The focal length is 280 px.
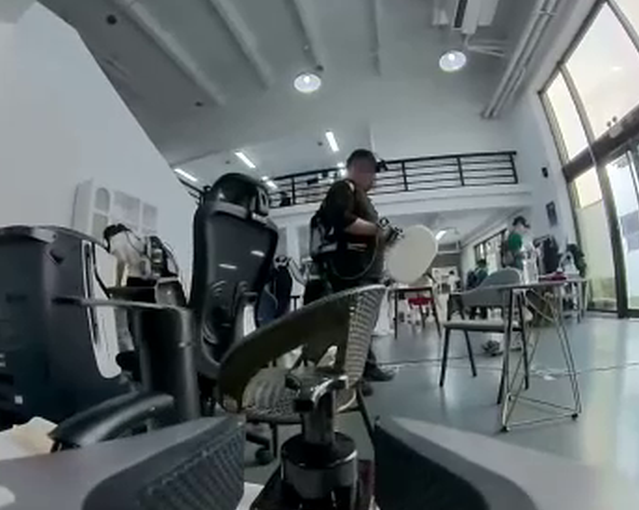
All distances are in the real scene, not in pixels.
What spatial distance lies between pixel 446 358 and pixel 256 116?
636.0 cm

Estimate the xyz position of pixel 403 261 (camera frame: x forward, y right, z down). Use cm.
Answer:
(170.4, 51.9, 3.6)

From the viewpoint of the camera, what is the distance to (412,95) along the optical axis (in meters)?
5.560

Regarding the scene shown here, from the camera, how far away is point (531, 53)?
363.9 cm

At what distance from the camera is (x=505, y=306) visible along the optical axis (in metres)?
1.411

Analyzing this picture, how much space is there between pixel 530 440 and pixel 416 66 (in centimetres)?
664.0

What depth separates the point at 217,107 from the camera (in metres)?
6.244

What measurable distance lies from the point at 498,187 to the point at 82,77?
667.3 cm

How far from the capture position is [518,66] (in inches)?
155.68

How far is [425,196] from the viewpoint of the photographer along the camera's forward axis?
17.583 feet

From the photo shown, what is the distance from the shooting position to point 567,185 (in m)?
3.959

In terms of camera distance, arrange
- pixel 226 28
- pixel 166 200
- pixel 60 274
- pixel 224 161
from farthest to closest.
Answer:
pixel 224 161 → pixel 226 28 → pixel 166 200 → pixel 60 274

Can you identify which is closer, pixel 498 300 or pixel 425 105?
pixel 498 300

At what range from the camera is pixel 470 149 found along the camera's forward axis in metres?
5.403

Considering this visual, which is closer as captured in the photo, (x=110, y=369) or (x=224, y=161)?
(x=110, y=369)

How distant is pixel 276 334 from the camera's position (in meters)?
0.546

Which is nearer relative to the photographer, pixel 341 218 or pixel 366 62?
pixel 341 218

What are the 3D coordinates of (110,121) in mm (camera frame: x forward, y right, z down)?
(2600, -2331, -1554)

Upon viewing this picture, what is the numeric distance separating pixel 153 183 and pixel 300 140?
3870 millimetres

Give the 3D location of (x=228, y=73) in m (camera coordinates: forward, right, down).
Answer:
(5.675, -2.026, -4.153)

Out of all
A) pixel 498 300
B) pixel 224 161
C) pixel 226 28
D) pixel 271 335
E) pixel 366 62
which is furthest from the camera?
pixel 224 161

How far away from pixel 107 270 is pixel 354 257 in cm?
148.1

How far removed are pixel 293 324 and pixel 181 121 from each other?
24.993 ft
